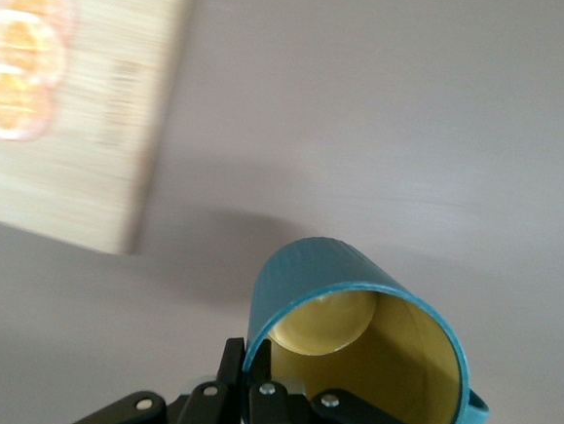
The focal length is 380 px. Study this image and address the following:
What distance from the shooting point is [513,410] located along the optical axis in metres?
0.323

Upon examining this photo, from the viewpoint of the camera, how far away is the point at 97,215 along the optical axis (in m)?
0.312

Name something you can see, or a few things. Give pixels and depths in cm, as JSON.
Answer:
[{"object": "dark teal cup", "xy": [350, 280], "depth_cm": 13.5}]

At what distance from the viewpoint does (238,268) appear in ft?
1.058

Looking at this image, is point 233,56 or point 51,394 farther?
point 51,394

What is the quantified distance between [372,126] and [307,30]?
9.3 centimetres

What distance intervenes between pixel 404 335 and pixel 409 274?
13.9cm

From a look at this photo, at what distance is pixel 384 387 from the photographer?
0.181 m

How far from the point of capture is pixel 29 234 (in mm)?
325

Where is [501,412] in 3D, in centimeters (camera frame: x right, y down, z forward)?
(19.0, 17.4, 32.4)

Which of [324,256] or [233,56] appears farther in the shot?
[233,56]

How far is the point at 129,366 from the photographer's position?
0.334 meters

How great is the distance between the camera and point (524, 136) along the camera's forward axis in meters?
0.306

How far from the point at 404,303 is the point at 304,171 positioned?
15.6cm

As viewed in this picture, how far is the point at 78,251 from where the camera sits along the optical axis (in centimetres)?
32.5

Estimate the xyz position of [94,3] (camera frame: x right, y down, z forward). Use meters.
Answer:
(-0.147, -0.164, 0.295)

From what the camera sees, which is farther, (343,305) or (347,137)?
(347,137)

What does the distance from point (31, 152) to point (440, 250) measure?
0.350m
